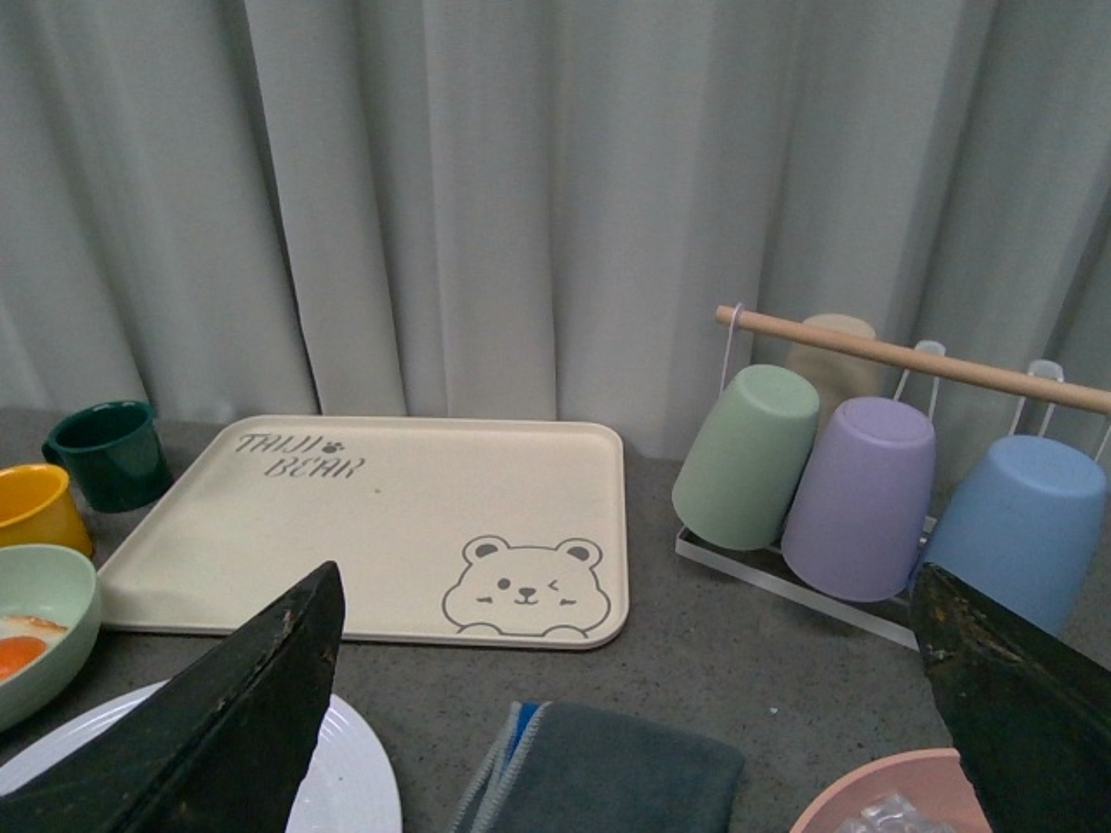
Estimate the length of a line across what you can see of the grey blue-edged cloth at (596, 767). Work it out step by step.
Real span: about 13.7 cm
Edge pixels: (481, 767), (742, 767)
Apparent span = 742 - 481 = 261 px
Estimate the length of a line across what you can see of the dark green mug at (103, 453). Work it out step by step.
Real span: about 9.2 cm
Edge pixels: (91, 406), (119, 510)
Apparent span = sqrt((119 - 91)^2 + (510 - 406)^2) = 108 px
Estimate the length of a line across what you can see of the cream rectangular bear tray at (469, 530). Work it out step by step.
Real span: about 38.2 cm
Edge pixels: (139, 524), (625, 537)
Apparent span = sqrt((625 - 139)^2 + (537 - 524)^2) = 486 px
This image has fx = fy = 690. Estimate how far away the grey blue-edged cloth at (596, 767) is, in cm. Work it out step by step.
Depth = focal length * real span / apparent span = 690 * 13.7 / 261 = 36.2 cm
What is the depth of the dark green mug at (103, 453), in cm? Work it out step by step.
Depth = focal length * real span / apparent span = 690 * 9.2 / 108 = 58.8 cm
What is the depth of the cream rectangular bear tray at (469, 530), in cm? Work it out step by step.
Depth = focal length * real span / apparent span = 690 * 38.2 / 486 = 54.2 cm
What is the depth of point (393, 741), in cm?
38.4
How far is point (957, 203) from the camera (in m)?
0.55
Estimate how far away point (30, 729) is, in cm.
39.6
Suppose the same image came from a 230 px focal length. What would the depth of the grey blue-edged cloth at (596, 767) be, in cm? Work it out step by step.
Depth = focal length * real span / apparent span = 230 * 13.7 / 261 = 12.1 cm
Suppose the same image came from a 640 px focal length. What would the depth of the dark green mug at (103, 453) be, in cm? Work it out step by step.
Depth = focal length * real span / apparent span = 640 * 9.2 / 108 = 54.5 cm
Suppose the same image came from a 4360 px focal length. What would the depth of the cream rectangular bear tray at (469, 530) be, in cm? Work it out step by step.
Depth = focal length * real span / apparent span = 4360 * 38.2 / 486 = 342.7 cm
